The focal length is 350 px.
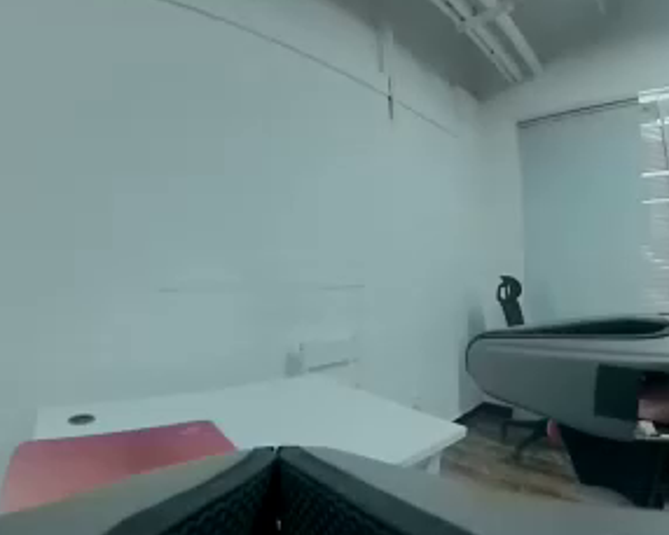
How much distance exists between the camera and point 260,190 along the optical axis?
1.293 m

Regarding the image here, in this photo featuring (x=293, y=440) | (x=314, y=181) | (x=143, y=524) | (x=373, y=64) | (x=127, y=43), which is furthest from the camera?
(x=373, y=64)

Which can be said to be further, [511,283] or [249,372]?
[511,283]

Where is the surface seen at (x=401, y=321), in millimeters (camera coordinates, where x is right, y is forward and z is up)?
(354, 1863, -280)

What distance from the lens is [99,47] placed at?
876mm

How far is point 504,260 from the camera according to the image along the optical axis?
2761 mm

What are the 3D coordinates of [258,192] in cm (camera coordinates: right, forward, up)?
(-27.9, 128.7, 28.4)

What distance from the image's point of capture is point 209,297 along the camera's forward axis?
3.710 ft

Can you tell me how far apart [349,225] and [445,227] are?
2.845 ft

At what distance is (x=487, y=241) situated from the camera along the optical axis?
267.2cm

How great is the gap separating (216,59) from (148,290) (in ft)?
2.947

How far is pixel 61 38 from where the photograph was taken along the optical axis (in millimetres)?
787

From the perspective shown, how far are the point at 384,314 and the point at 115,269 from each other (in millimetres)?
1257

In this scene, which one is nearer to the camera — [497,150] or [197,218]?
[197,218]

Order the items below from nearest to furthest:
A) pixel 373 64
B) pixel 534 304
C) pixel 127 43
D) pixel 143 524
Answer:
pixel 143 524, pixel 127 43, pixel 373 64, pixel 534 304

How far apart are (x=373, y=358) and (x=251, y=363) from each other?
2.239 feet

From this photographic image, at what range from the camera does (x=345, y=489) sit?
8.0 cm

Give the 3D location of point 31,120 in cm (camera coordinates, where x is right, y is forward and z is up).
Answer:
(-84.0, 74.2, 44.3)

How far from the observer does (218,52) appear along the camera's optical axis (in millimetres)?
1185

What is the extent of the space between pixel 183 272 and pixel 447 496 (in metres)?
1.119

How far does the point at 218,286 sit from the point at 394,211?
1.055 meters

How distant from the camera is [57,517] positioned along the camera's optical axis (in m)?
0.050
